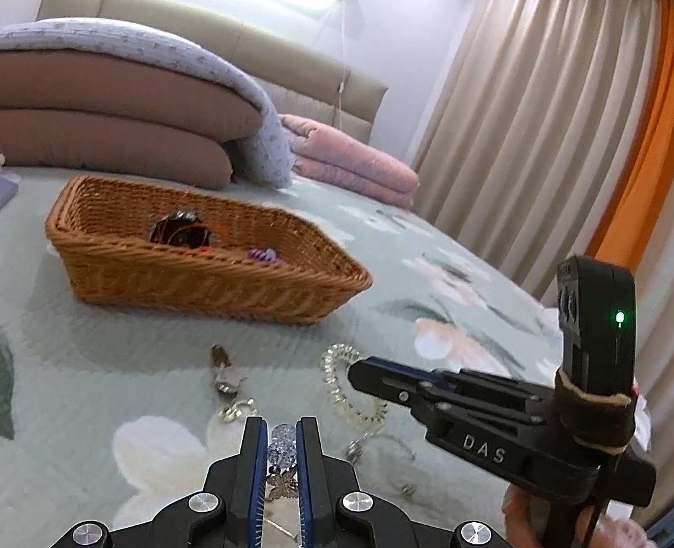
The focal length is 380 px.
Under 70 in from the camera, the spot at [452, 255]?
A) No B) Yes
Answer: B
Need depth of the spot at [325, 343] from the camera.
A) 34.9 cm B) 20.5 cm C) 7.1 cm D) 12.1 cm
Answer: A
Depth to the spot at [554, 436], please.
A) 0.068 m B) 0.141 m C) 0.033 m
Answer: B
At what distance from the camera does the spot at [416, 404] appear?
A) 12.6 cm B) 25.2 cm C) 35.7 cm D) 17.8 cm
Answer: D
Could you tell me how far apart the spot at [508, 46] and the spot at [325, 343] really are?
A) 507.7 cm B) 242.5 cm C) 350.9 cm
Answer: B
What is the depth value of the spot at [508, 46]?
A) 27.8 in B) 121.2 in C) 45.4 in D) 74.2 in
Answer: D
